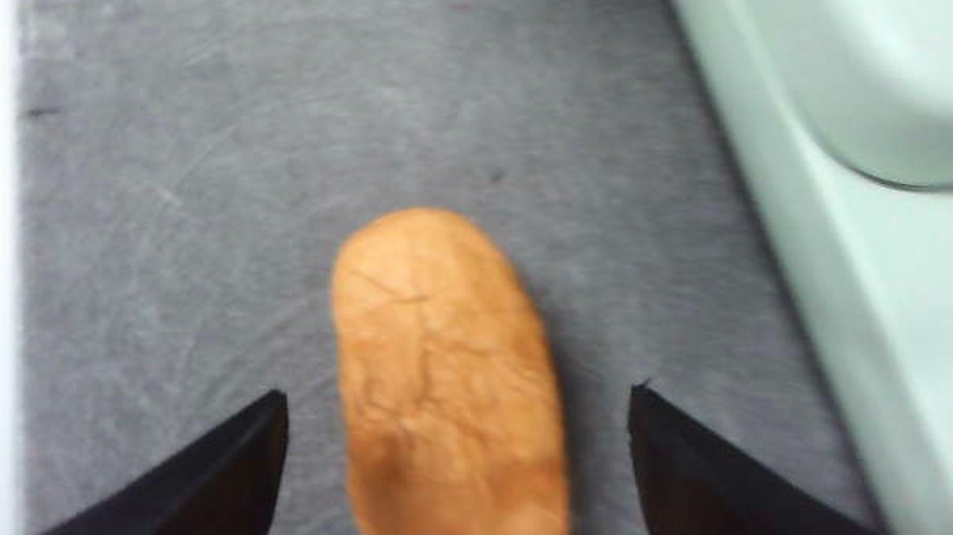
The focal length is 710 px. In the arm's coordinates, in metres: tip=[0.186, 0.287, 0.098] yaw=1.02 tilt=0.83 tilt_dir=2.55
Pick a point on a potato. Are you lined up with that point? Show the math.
Potato: at (448, 404)
Going straight down, the gripper lands at: (455, 439)
Gap right in the picture ≈ -0.001 m
Gap up in the picture ≈ 0.008 m
Picture right, in the arm's axes = (cos(yaw), sin(yaw)) = (cos(1.02), sin(1.02)) = (0.523, 0.852)
Picture up, in the arm's axes = (-sin(yaw), cos(yaw)) = (-0.852, 0.523)
Move = gap right · picture right + gap up · picture up = -0.001 · (0.523, 0.852) + 0.008 · (-0.852, 0.523) = (-0.007, 0.003) m
Target = tip + move = (0.186, 0.287) + (-0.007, 0.003) = (0.179, 0.290) m
Distance to move = √((-0.007)² + 0.003²) = 0.008 m
Lined up (within 0.02 m)? 0.008 < 0.02, so yes
